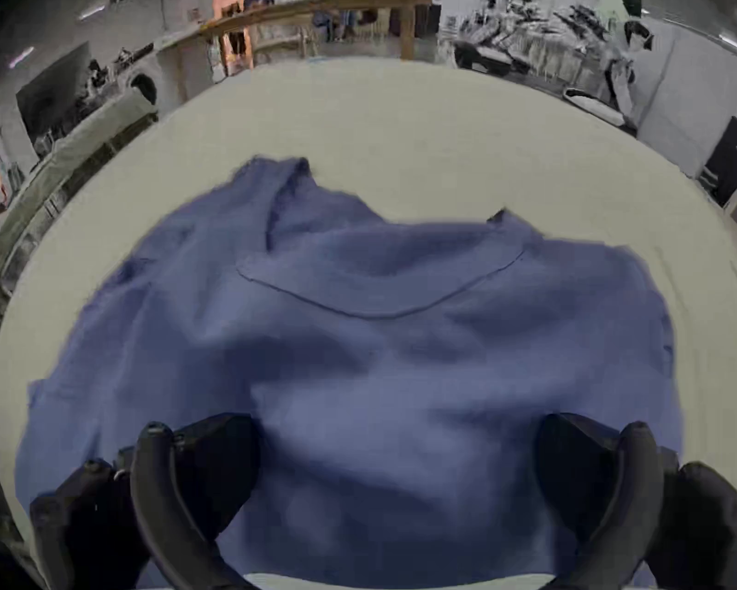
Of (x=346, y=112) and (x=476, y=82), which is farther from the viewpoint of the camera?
(x=476, y=82)

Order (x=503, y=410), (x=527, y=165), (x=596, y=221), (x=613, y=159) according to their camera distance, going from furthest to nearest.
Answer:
1. (x=613, y=159)
2. (x=527, y=165)
3. (x=596, y=221)
4. (x=503, y=410)

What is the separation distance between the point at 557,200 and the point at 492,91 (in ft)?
1.21

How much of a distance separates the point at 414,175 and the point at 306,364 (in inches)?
6.05

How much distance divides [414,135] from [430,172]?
0.217 ft

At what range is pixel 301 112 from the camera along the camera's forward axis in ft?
0.87

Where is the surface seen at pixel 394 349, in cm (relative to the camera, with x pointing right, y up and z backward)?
(1.4, -2.9, -13.5)

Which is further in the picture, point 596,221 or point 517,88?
point 517,88

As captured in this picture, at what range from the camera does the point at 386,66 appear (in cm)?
43.3

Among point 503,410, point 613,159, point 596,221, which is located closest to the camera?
point 503,410

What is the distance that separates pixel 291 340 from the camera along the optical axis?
0.14 meters

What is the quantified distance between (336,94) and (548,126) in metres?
0.31

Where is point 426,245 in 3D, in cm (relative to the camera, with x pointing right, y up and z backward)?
(3.6, 3.1, -16.0)

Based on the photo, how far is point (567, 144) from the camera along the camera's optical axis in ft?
0.78

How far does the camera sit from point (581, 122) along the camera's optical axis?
32.6 cm

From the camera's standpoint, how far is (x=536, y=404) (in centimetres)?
11.5

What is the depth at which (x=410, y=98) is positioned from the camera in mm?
285

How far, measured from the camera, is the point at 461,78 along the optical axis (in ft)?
1.30

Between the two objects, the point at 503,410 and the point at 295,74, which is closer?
the point at 503,410

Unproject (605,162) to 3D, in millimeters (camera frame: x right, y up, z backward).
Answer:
(317, 184, -224)

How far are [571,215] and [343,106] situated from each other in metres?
0.28

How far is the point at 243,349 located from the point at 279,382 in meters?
0.03

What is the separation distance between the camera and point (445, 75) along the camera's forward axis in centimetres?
40.2
